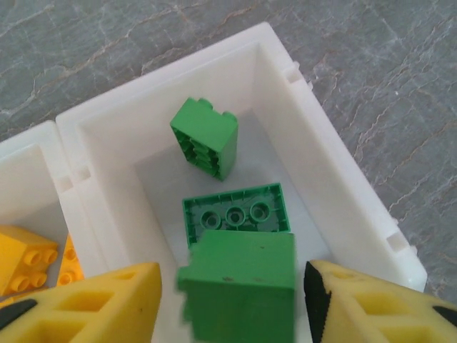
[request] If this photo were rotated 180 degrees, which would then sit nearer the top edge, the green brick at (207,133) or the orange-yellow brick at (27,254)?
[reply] the orange-yellow brick
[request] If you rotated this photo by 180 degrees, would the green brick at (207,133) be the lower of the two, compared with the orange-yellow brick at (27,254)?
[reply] yes
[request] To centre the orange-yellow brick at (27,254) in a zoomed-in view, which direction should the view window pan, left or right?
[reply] left
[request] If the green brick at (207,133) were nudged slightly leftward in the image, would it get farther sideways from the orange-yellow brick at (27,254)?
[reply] no
